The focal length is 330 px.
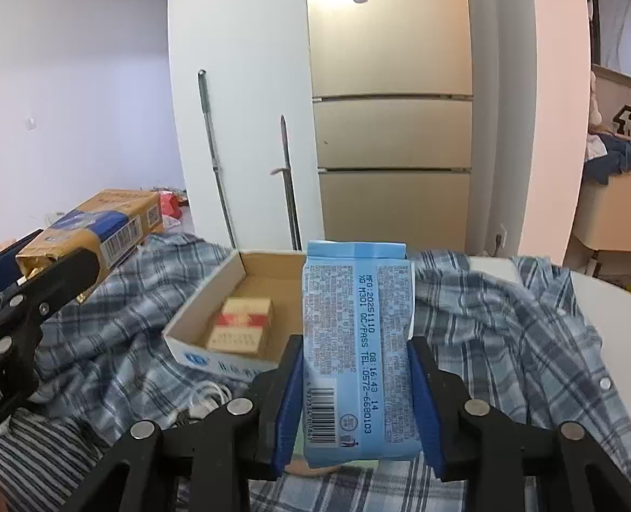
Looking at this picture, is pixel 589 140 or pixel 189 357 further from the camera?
pixel 589 140

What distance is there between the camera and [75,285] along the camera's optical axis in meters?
0.12

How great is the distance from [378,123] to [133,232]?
975 millimetres

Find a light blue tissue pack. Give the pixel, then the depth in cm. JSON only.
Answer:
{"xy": [357, 347], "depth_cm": 10.6}

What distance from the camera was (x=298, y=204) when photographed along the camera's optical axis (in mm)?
1753

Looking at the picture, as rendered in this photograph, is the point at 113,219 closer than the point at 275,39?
Yes

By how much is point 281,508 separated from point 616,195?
4.843 feet

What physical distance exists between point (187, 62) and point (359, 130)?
117.2cm

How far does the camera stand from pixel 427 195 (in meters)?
1.06

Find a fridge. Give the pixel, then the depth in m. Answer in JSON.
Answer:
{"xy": [392, 78], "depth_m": 0.914}

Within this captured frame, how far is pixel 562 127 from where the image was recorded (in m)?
0.88

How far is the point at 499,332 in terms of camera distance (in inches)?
12.31

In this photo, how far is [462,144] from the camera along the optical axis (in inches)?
37.72

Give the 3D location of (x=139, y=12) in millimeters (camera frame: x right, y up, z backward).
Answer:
(-1888, 2453, -2329)

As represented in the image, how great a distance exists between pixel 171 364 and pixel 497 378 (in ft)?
1.11

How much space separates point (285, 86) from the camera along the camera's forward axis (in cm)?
146.9

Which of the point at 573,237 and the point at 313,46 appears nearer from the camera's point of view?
the point at 313,46

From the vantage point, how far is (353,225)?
1189 mm

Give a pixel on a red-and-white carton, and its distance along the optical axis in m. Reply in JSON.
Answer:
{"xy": [241, 325], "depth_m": 0.343}

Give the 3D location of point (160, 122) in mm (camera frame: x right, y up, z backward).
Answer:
(-1668, 1391, -3024)

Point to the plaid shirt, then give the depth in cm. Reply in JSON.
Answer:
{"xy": [505, 331], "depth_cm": 30.6}
